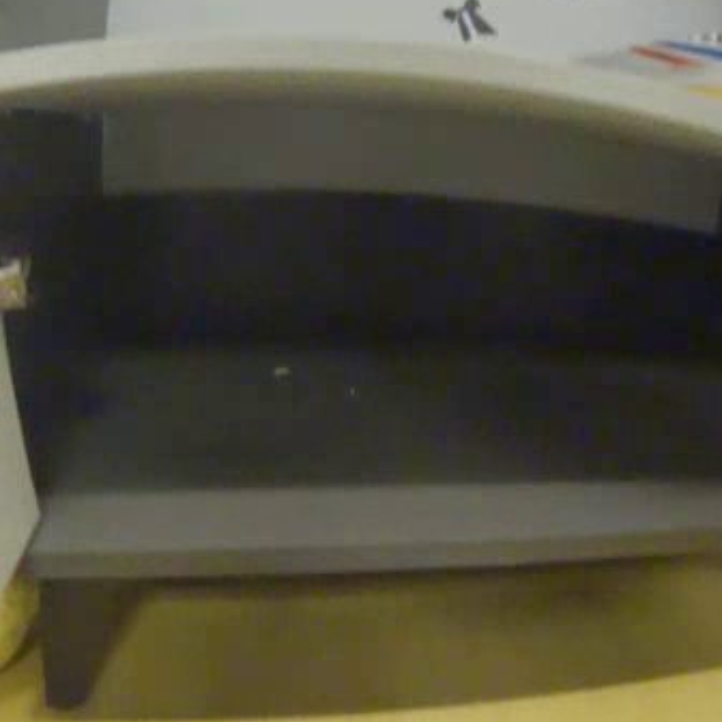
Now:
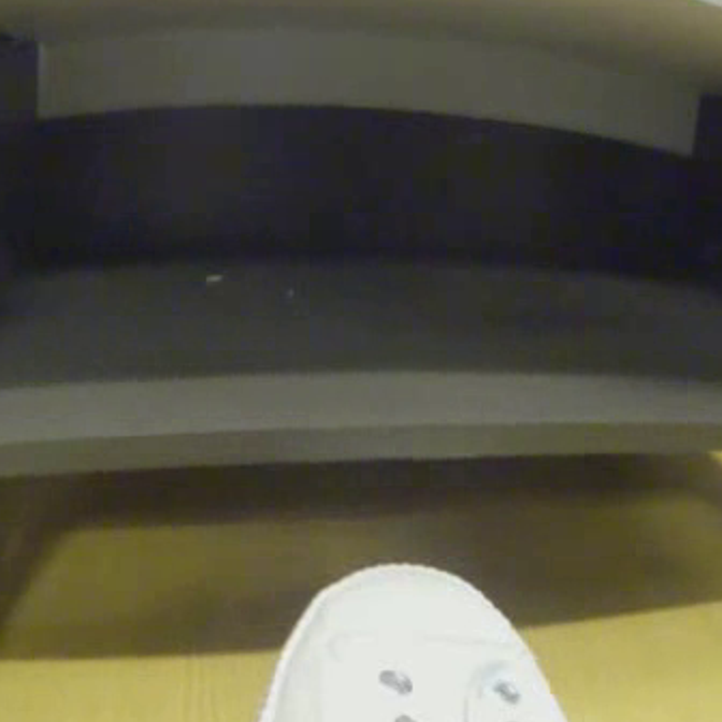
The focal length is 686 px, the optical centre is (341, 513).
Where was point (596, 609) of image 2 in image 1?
[614, 676]
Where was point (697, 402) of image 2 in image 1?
[710, 506]
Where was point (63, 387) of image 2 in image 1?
[166, 494]
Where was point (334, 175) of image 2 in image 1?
[384, 261]
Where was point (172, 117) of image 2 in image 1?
[234, 202]
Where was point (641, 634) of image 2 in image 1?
[655, 699]
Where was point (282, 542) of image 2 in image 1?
[339, 615]
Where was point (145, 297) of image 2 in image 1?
[218, 389]
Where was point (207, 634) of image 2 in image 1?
[279, 700]
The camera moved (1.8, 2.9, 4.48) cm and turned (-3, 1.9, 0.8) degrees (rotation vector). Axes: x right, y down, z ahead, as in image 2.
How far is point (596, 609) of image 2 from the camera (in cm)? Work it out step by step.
Match in image 1: (614, 676)
Lens distortion: too large to triangulate
Estimated depth ≈ 31.7 cm
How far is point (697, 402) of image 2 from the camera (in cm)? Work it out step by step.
Match in image 1: (710, 506)
Lens distortion: too large to triangulate
Estimated depth ≈ 24.9 cm
